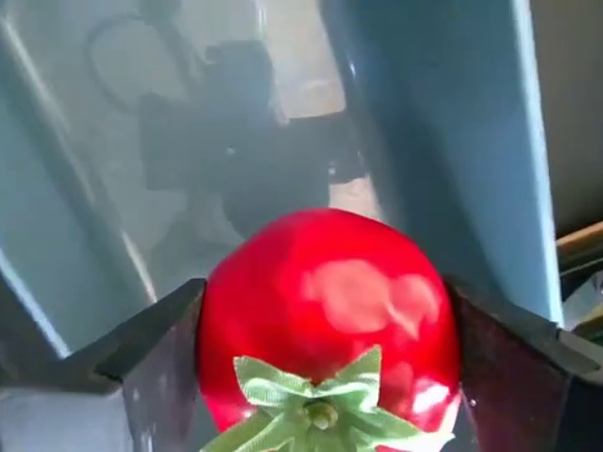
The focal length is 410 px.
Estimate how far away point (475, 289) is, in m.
0.088
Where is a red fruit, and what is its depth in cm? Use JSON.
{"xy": [325, 290], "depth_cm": 7.9}
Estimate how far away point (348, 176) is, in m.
0.175
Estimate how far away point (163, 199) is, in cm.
17.3
